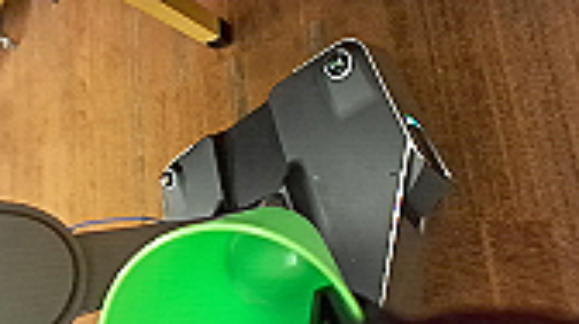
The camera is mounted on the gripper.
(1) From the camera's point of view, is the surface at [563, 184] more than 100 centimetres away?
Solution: nope
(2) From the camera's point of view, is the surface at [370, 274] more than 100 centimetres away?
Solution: nope
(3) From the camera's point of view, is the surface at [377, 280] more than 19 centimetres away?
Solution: yep
